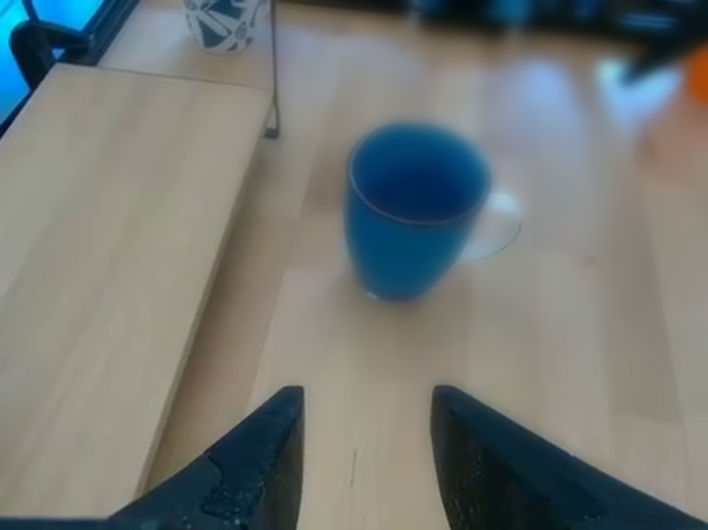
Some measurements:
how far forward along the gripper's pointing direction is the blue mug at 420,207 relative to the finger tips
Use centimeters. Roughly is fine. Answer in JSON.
{"value_cm": 28}
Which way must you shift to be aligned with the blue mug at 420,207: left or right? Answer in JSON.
{"value": "right"}
